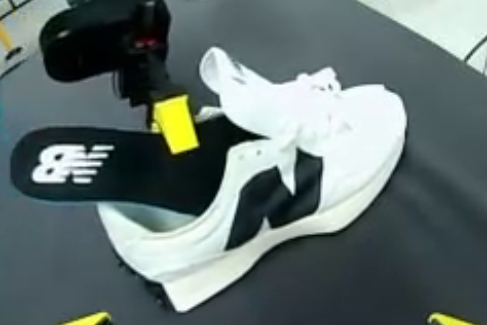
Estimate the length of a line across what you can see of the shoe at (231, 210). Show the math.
Real size ≈ 24.8 cm
Edges: (169, 300), (329, 71)
Size in pixels = √((329 - 169)² + (300 - 71)²) = 279 px
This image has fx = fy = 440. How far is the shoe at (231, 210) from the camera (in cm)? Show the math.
Distance from the camera = focal length × real size / size in pixels = 440 × 24.8 / 279 = 39.1 cm
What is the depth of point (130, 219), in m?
0.337
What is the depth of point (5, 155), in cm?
65.3
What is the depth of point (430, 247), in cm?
33.8
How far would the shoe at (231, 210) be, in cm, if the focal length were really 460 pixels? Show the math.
Distance from the camera = focal length × real size / size in pixels = 460 × 24.8 / 279 = 40.9 cm
